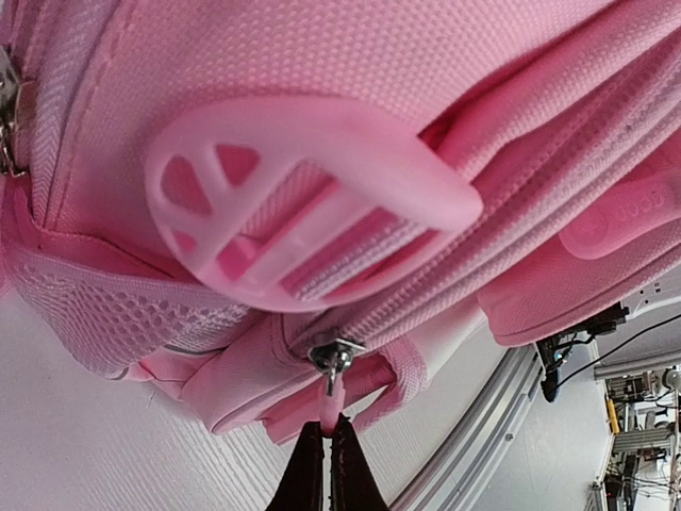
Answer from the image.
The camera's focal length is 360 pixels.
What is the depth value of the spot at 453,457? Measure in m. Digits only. 0.347
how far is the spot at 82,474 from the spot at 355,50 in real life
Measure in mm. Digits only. 275
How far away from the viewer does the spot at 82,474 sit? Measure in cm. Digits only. 16.9
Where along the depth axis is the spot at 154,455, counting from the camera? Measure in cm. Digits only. 20.4
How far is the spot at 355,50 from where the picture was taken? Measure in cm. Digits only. 5.1
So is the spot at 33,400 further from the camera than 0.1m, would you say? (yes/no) Yes
